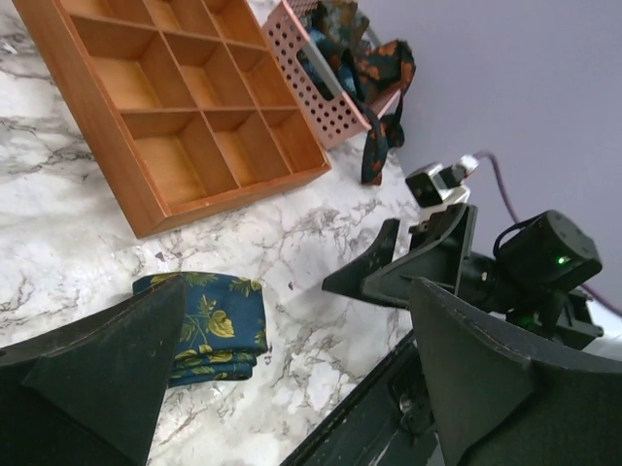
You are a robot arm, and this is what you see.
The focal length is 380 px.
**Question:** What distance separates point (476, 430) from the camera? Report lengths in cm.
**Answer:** Around 9.0 centimeters.

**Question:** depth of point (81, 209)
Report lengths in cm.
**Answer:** Roughly 28.9 centimeters.

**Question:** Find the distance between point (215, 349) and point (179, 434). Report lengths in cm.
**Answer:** I get 8.0 centimeters.

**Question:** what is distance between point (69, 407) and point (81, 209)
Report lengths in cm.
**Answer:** Approximately 25.3 centimeters.

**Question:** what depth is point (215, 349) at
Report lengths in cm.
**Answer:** Its depth is about 26.2 centimeters.

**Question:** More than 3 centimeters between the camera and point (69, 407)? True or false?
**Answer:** True

